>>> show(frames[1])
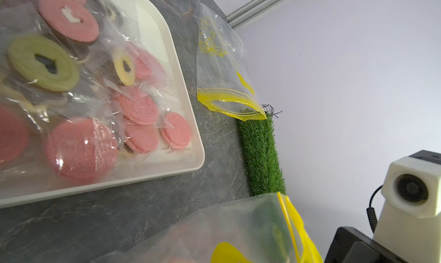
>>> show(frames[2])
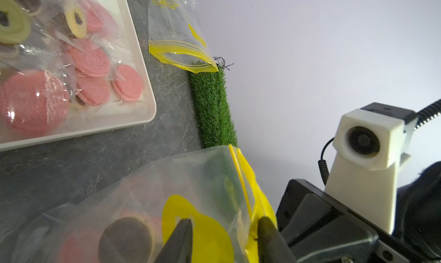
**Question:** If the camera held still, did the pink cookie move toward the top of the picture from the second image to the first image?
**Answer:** No.

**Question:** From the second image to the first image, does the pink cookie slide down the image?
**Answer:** Yes.

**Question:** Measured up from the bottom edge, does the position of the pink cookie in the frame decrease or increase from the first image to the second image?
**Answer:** Increase.

